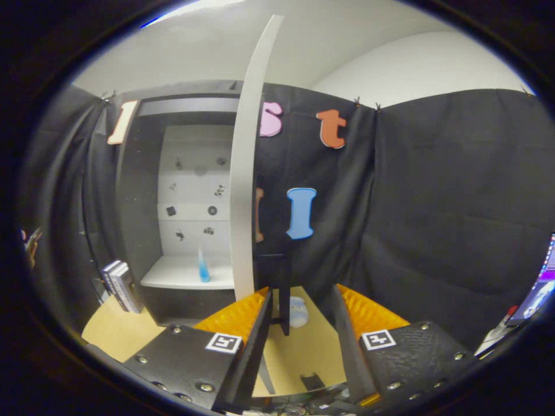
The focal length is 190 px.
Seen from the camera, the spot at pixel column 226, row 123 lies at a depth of 0.654 metres.
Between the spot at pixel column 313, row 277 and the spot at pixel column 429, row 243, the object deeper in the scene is the spot at pixel column 313, row 277.
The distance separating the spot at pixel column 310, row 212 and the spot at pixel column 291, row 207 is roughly 0.113 metres.
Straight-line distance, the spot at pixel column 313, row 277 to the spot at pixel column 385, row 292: 0.445 metres.
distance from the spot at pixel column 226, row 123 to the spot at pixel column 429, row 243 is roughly 1.007 metres
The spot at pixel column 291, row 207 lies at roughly 0.978 metres from the camera.
